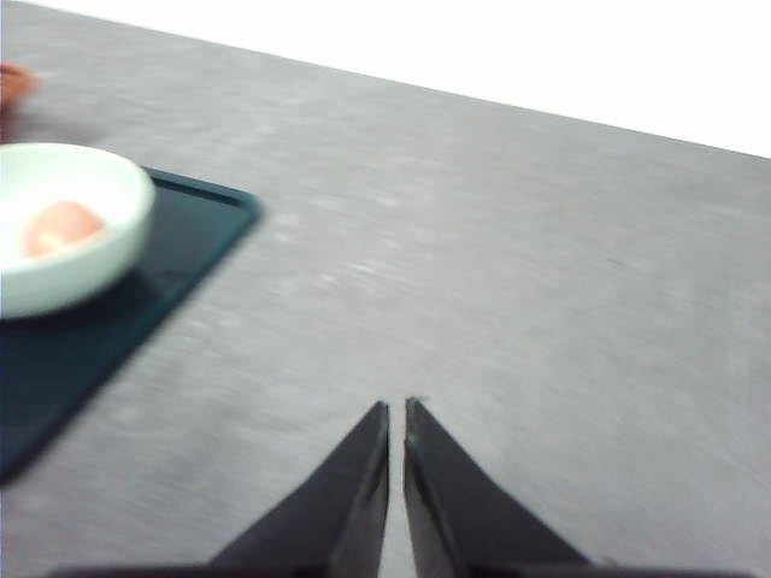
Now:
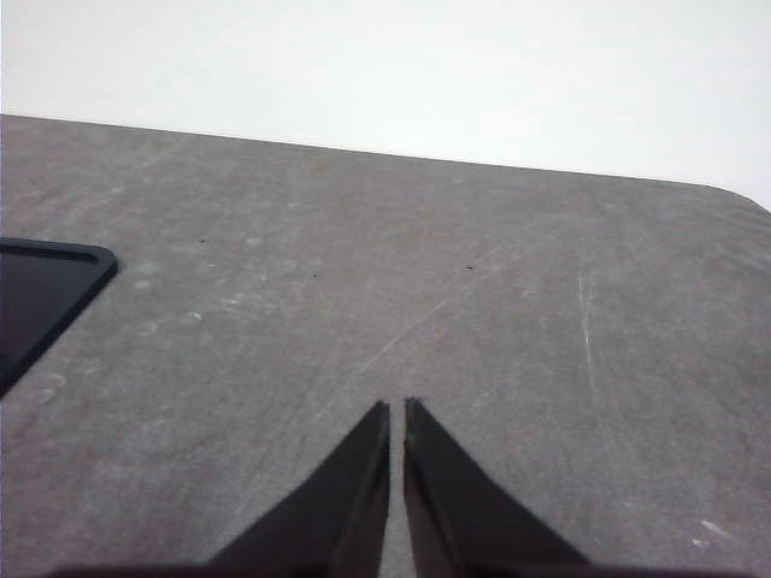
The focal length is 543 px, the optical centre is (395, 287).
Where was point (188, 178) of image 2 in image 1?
[332, 122]
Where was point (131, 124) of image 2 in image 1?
[283, 54]
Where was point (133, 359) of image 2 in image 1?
[268, 316]
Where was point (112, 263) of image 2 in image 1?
[256, 209]
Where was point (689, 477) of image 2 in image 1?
out of view
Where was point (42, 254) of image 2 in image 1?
[196, 193]
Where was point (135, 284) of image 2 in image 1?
[276, 236]
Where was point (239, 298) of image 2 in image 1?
[369, 264]
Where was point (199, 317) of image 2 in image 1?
[332, 281]
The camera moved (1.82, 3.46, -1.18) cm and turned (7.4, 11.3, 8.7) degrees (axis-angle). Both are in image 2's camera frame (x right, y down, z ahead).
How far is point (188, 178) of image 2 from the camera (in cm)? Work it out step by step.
Match in image 1: (332, 122)
Lens distortion: small
Corrected for the turn = (332, 122) rotated by (-7.4, -11.3, -8.7) degrees = (203, 210)
Parallax in y = 210 − 178 = 32 px
Pixels from centre = 210 − 287 = -77 px
Depth = (focal length × move down − pixels from centre × move ahead) / parallax = (543 × 3.46 − (-77) × (-1.18)) / 32 = (1878.78 − 90.86) / 32 = 1787.92 / 32 = 55.9 cm
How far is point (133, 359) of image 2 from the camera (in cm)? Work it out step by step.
Match in image 1: (268, 316)
Lens distortion: small
Corrected for the turn = (268, 316) rotated by (-7.4, -11.3, -8.7) degrees = (157, 421)
Parallax in y = 421 − 359 = 62 px
Pixels from centre = 421 − 287 = 134 px
Depth = (focal length × move down − pixels from centre × move ahead) / parallax = (543 × 3.46 − 134 × (-1.18)) / 62 = (1878.78 − (-158.12)) / 62 = 2036.9 / 62 = 32.9 cm
